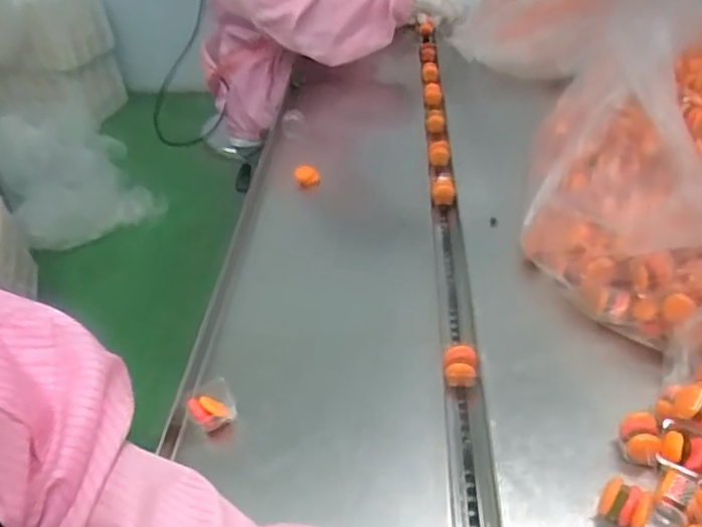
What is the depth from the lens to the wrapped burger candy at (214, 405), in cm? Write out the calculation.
Edges: (189, 417), (232, 394)
True span across the view ≈ 4.1 cm
Span in the image = √((232 - 189)² + (417 - 394)²) = 49 px
Focal length ≈ 620 px
Depth = focal length × true span / span in the image = 620 × 4.1 / 49 = 51.9 cm
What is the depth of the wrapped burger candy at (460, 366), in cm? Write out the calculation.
Edges: (460, 343), (460, 388)
True span across the view ≈ 4.1 cm
Span in the image = 388 - 343 = 45 px
Depth = focal length × true span / span in the image = 620 × 4.1 / 45 = 56.5 cm
